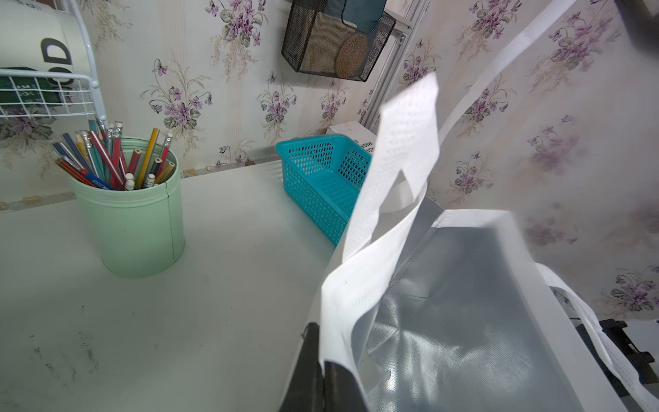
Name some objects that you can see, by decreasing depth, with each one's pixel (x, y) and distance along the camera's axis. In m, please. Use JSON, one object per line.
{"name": "turquoise plastic basket", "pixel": [325, 175], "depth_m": 0.678}
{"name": "brown round woven object", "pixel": [351, 55], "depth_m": 0.553}
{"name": "black mesh basket", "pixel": [318, 40], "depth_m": 0.463}
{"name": "green metal bucket", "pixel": [139, 233], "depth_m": 0.287}
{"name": "pencil", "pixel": [96, 170], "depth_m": 0.270}
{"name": "pencil", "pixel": [136, 155], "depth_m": 0.255}

